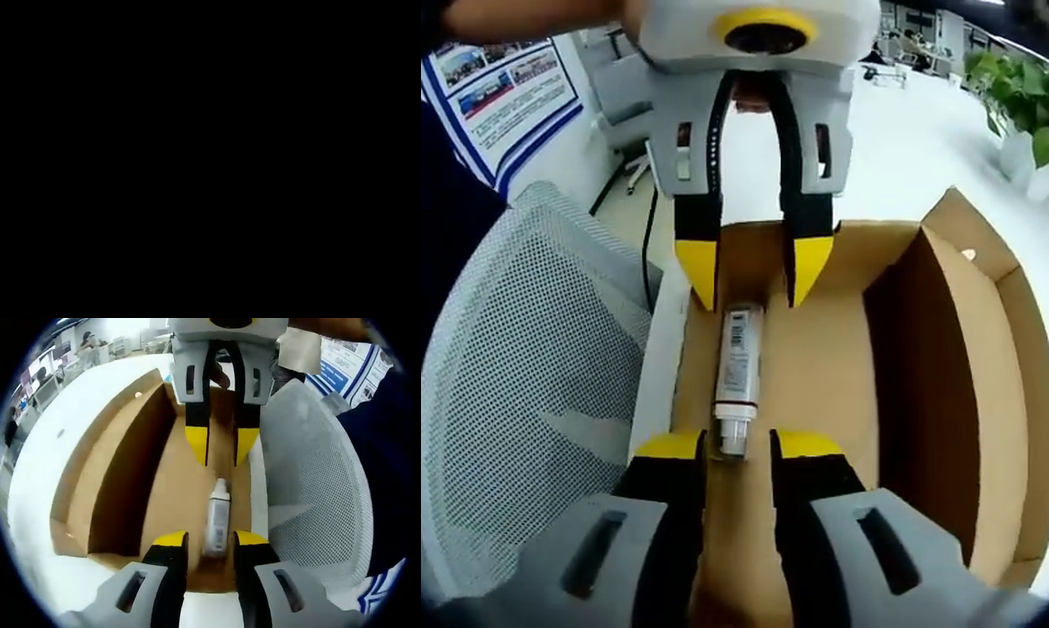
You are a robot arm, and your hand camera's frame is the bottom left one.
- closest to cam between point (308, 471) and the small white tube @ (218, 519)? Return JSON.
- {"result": "small white tube @ (218, 519)"}
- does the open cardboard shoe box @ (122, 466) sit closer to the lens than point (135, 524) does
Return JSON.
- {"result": true}
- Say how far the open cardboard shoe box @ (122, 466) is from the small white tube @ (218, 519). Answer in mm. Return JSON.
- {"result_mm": 139}
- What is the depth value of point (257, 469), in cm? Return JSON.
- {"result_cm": 25.5}
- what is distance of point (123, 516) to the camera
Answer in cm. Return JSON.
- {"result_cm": 14.7}
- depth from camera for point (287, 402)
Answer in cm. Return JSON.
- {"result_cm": 26.3}
